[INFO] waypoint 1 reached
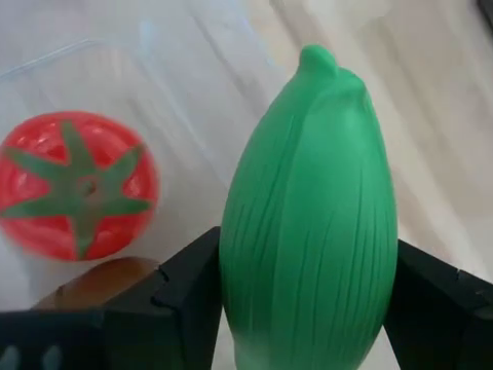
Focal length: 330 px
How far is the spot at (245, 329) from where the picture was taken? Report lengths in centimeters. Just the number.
7.7
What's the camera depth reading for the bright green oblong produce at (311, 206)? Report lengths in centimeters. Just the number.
6.6
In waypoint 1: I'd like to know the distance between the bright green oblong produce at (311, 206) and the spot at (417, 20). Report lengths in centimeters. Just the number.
24.0
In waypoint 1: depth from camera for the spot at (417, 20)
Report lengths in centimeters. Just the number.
23.6
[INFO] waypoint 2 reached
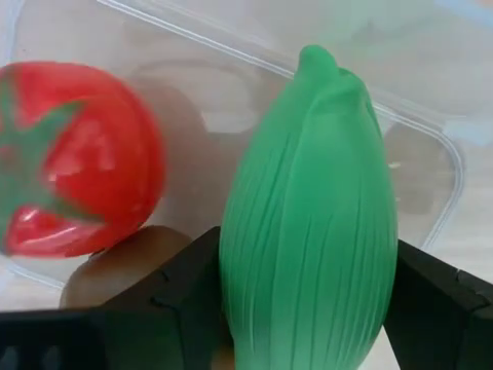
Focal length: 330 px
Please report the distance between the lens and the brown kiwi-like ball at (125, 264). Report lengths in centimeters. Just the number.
10.0
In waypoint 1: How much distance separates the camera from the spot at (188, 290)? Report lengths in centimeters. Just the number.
6.8
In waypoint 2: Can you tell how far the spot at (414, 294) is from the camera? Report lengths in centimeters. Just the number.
7.4
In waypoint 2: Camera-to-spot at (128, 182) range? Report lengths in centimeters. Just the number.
9.1
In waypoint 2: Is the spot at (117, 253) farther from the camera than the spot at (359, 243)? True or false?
true
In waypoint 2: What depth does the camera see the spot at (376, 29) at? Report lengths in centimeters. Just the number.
10.6
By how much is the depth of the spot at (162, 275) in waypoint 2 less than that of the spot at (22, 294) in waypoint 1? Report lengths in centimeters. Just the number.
6.8
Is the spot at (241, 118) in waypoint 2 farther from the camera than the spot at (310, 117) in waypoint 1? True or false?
true
